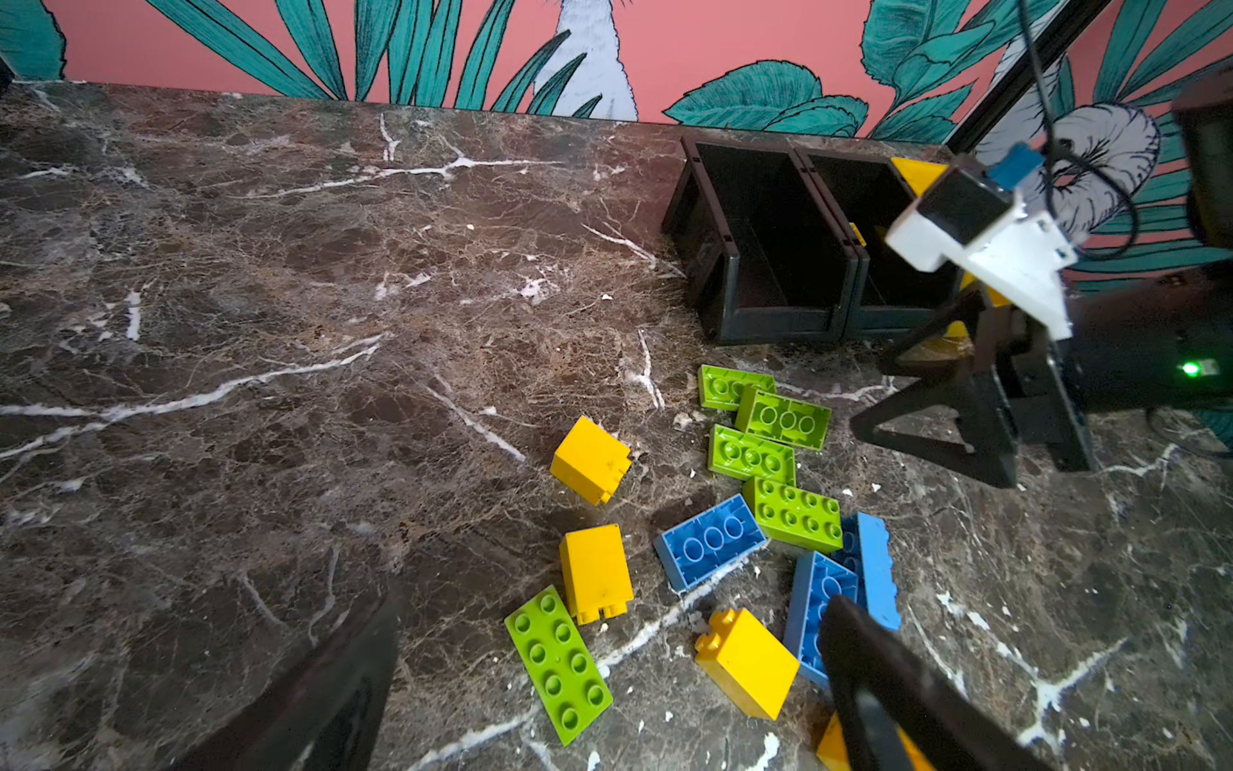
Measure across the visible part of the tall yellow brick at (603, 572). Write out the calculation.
Real span: about 3.6 cm
Endpoints: (564, 581), (627, 567)
Span in pixels = sqrt((627 - 564)^2 + (581 - 567)^2) = 65 px
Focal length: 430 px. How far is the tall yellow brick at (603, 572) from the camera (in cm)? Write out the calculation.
Depth = focal length * real span / span in pixels = 430 * 3.6 / 65 = 23.8 cm
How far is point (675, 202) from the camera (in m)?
0.42
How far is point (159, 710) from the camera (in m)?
0.20
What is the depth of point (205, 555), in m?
0.23
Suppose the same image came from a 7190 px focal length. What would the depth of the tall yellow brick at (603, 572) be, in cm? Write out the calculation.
Depth = focal length * real span / span in pixels = 7190 * 3.6 / 65 = 398.2 cm
